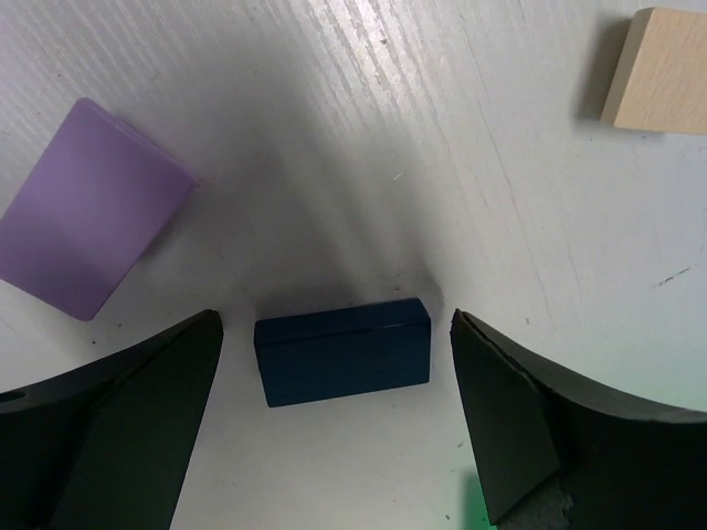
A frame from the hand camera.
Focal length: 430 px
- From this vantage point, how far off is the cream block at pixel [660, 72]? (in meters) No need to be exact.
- 0.12 metres
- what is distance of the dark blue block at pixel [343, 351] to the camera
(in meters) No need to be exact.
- 0.14 metres
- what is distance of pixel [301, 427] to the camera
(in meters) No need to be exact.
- 0.18 metres
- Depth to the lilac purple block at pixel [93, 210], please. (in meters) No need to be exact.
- 0.10 metres
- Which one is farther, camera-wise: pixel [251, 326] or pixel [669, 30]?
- pixel [251, 326]
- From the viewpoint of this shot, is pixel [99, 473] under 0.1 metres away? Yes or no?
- yes
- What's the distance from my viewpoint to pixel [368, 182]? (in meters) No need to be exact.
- 0.14 metres
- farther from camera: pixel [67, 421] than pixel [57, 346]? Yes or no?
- no
